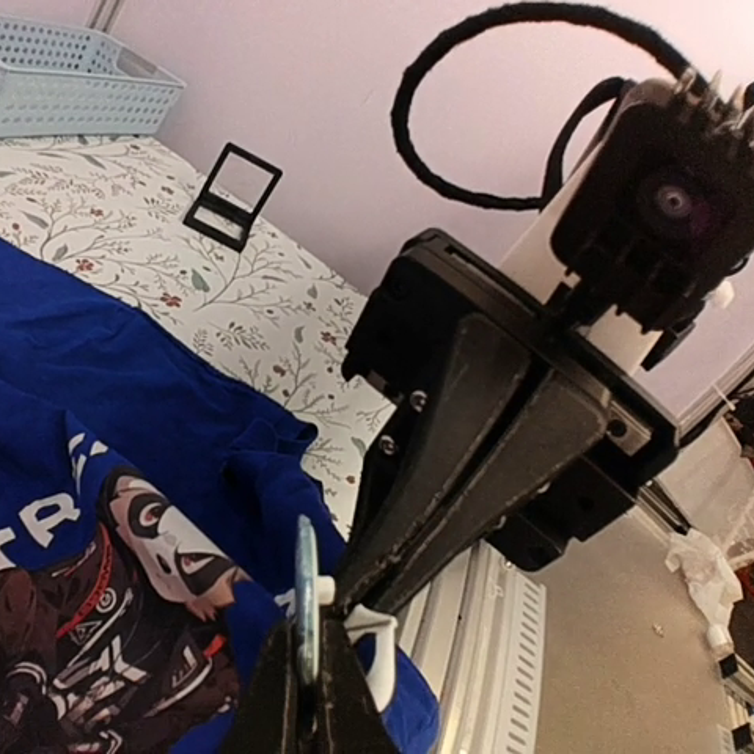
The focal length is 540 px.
Left or right: which way must the jaws travel to line up with the T-shirt near (32, 467)? Answer in a sentence.
To grasp the T-shirt near (32, 467), the jaws have to slide left.
